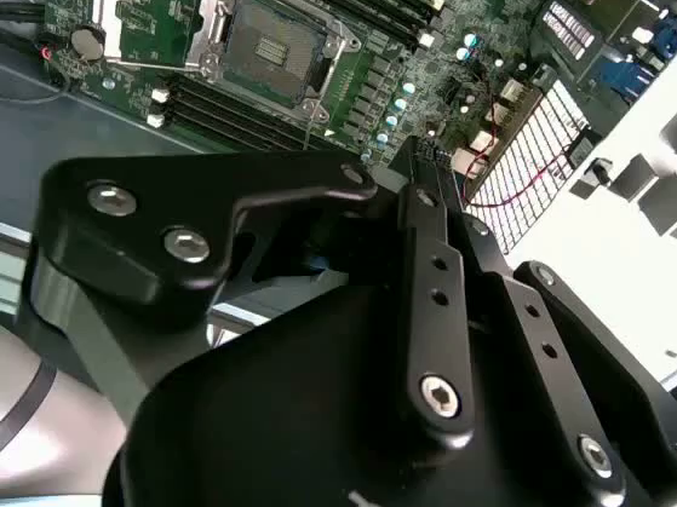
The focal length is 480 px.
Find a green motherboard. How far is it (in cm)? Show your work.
Pixel: (359, 59)
Opposite edges: (57, 64), (518, 64)
Span in the image = 518 - 57 = 461 px
Actual span: about 31.8 cm
Distance from the camera = focal length * actual span / span in the image = 480 * 31.8 / 461 = 33.1 cm
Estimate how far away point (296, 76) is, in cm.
32.7
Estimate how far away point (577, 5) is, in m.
0.247
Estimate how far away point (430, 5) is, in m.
0.279
